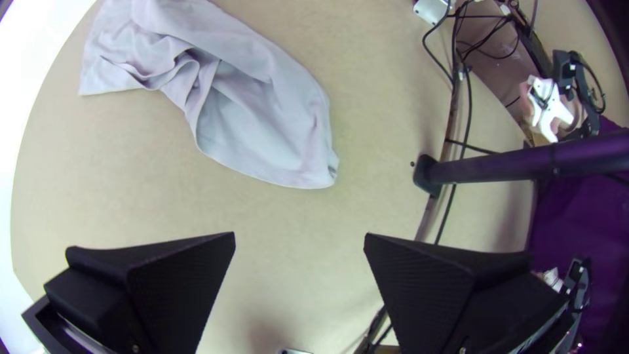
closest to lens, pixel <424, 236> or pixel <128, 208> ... pixel <128, 208>
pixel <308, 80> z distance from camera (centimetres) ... 25.8
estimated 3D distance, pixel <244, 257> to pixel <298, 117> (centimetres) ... 17.1
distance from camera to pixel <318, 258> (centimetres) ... 25.0
